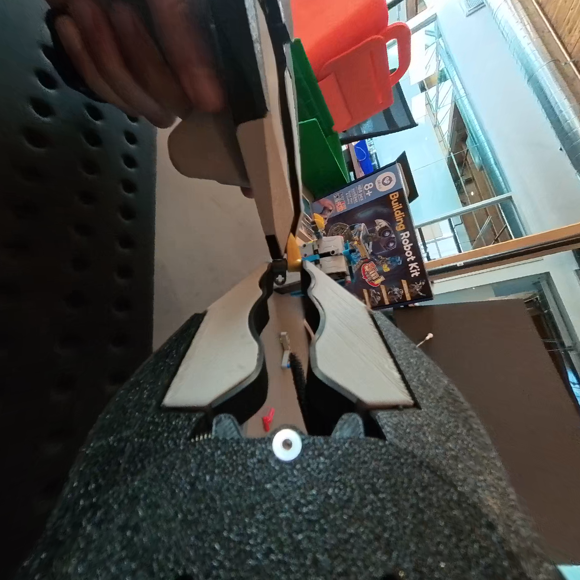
> Give me the depth of the spot at pixel (568, 416). No need to be exact.
I'd estimate 0.45 meters.
> From the camera, how far is the spot at pixel (110, 314)? No need to be exact.
Maybe 0.15 meters.
> Estimate the distance between the camera and the spot at pixel (342, 481). No need to be exact.
It's 0.05 meters away.
> From where the camera is, is the spot at pixel (375, 577) the more distant one compared to the spot at pixel (332, 297)? Reply YES or NO.
NO
> Estimate how far from the lens the spot at pixel (514, 197) is. No need to be exact.
I'd say 3.31 meters.
